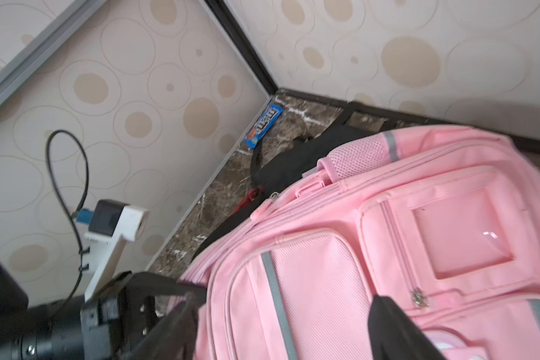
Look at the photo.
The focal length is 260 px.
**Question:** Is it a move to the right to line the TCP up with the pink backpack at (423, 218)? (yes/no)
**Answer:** Yes

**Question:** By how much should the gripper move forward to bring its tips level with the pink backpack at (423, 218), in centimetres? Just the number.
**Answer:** 12.5

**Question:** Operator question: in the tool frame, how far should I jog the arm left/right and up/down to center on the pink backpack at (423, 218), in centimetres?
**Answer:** 12.3 to the right; 5.7 down

